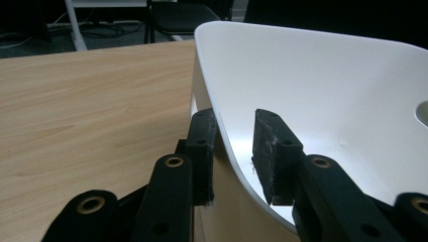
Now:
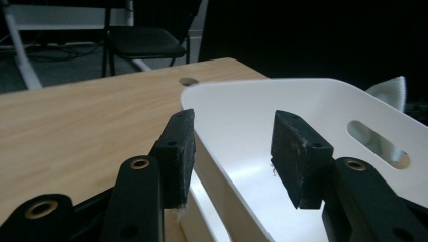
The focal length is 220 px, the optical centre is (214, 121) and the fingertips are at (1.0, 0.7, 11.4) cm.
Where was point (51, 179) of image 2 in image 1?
[74, 136]
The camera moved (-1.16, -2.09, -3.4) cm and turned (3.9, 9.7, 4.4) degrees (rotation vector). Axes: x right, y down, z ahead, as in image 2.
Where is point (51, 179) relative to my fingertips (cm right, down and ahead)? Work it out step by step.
In image 1: (74, 136)
Lens distortion: small
Without the rotation = (74, 136) rotated by (-3.9, -9.7, -4.4) degrees = (16, 168)
Disparity in x = 16 - 51 = -35 px
Pixels from centre = 16 - 214 = -198 px
Depth = (focal length · move right - pixels from centre · move ahead) / disparity = (220 · (-1.16) - (-198) · (-3.4)) / (-35) = (-255.2 - 673.2) / (-35) = -928.4 / (-35) = 26.5 cm
Right of the camera ≈ -19.8 cm
Down from the camera ≈ 7.2 cm
Offset = (right, down, depth) - fingertips = (-19.8, 7.2, 26.5) - (1.0, 0.7, 11.4) = (-20.8, 6.5, 15.1) cm
Between the fingers? no
